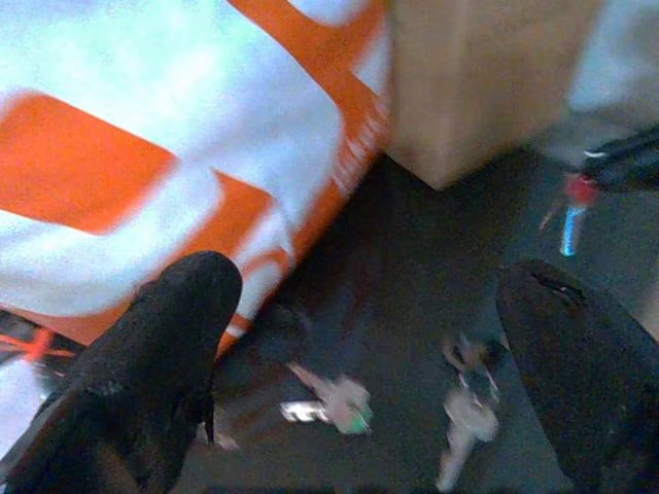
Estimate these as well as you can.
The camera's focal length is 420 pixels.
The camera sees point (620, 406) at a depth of 6 cm.
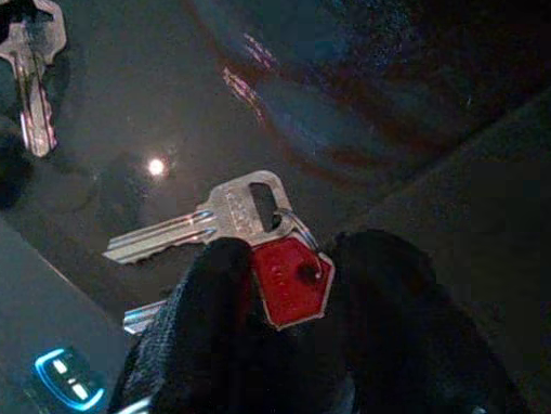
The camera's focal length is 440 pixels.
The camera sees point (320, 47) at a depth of 12 cm.
